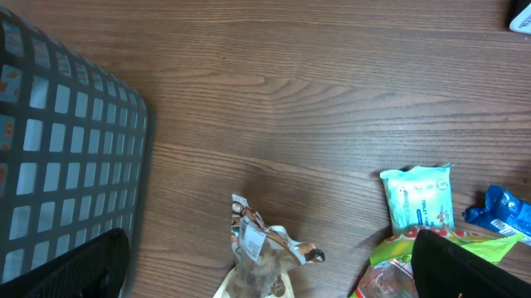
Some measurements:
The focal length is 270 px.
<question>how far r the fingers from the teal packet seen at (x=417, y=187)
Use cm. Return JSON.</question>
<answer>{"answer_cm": 29.4}</answer>
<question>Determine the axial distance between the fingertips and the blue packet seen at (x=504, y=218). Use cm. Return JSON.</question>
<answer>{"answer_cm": 16.8}</answer>
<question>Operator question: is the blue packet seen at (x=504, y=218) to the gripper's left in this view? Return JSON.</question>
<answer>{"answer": false}</answer>
